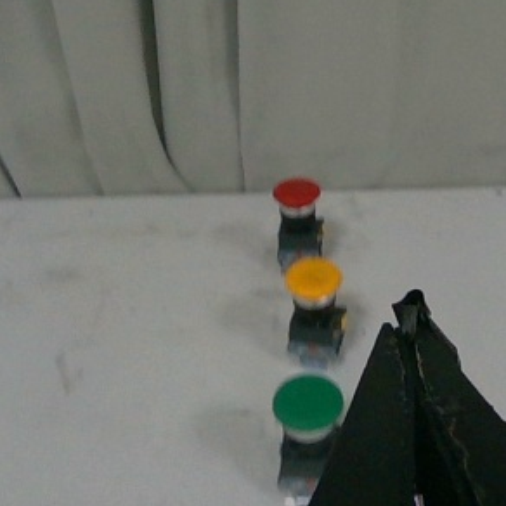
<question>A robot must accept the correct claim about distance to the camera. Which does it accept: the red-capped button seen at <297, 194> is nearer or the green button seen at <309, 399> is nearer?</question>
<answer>The green button is nearer</answer>
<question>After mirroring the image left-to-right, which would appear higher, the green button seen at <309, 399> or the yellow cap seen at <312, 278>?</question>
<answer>The yellow cap</answer>
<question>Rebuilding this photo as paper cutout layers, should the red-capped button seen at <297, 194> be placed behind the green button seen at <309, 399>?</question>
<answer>Yes</answer>
